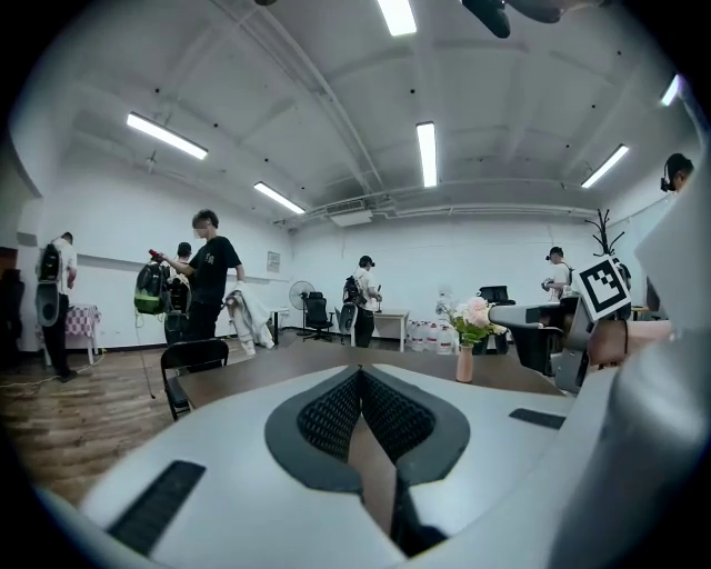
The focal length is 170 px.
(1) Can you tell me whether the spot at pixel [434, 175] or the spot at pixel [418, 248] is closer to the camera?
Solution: the spot at pixel [434, 175]
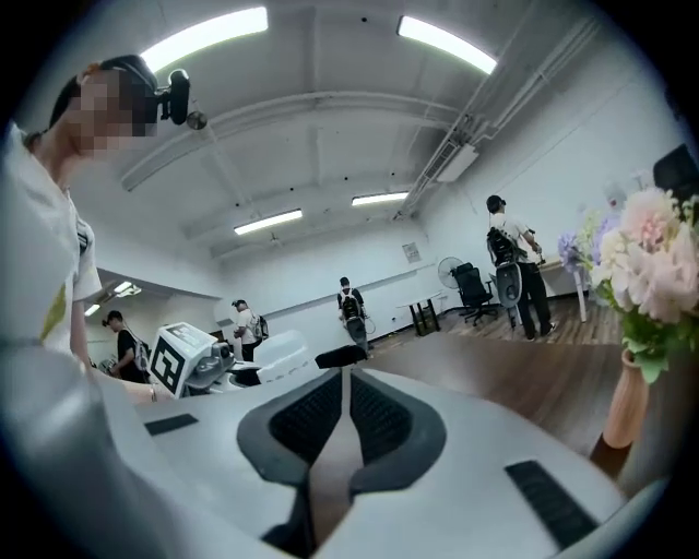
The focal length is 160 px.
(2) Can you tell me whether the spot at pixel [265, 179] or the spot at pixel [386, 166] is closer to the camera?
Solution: the spot at pixel [265, 179]
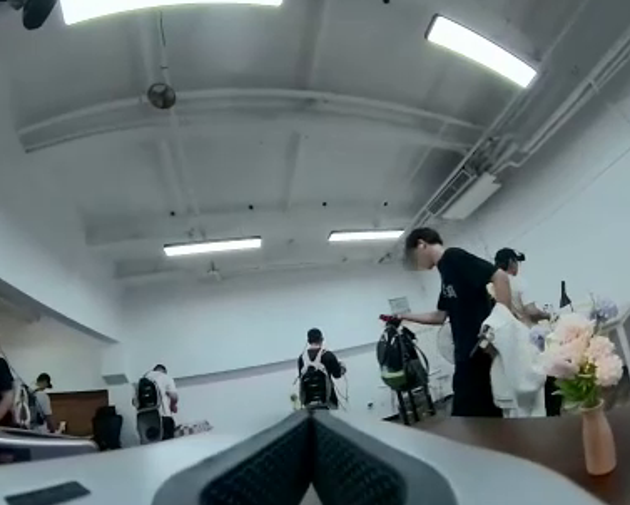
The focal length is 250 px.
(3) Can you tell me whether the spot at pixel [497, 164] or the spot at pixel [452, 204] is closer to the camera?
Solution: the spot at pixel [497, 164]
